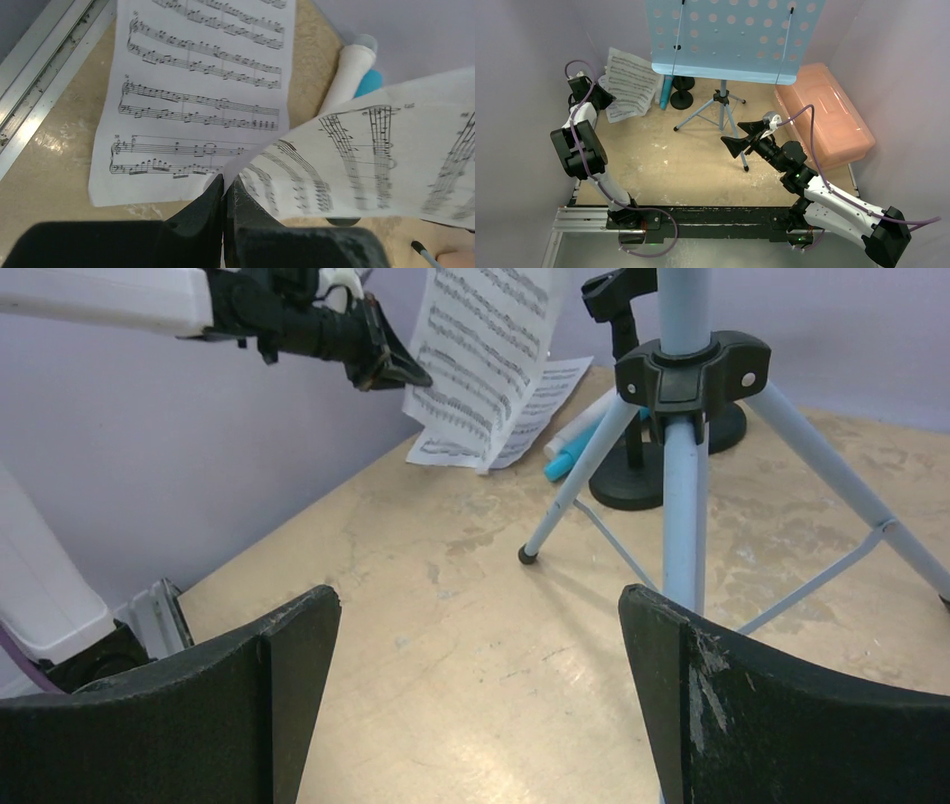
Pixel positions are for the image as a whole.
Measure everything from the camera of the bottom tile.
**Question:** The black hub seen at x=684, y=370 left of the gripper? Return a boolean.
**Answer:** false

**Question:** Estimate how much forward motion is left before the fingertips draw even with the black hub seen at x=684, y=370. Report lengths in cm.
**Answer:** 9.4 centimeters

